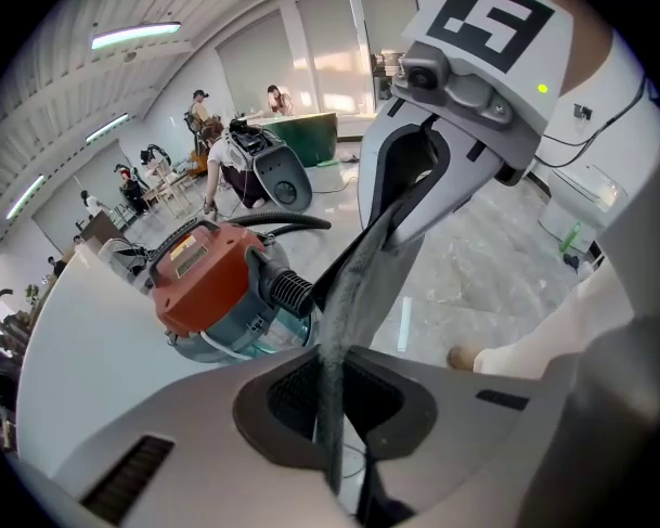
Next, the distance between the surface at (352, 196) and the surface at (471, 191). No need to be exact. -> 1.13m
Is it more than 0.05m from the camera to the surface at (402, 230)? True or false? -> true
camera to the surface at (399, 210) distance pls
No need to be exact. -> 0.11m
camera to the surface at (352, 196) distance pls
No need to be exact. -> 1.11m
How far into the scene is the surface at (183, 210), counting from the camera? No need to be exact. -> 1.72m
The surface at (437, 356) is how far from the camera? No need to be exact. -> 0.43m
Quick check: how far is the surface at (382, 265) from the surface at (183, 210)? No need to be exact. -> 2.68m
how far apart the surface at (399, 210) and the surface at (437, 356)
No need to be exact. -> 0.55m
